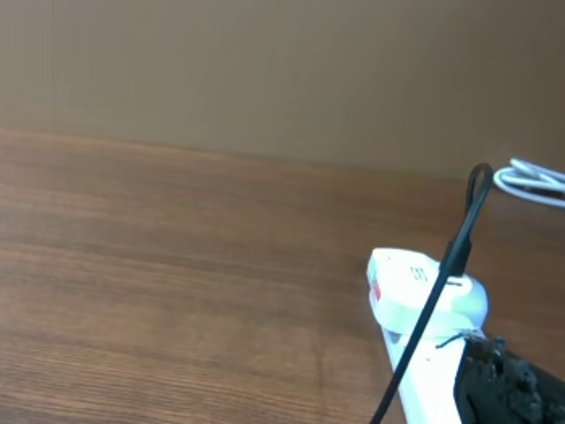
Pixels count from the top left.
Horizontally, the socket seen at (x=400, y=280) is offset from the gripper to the right.
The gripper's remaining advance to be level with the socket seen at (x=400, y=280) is 227 mm.
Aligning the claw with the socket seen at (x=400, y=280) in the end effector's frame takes 134 mm to the right and 150 mm down.
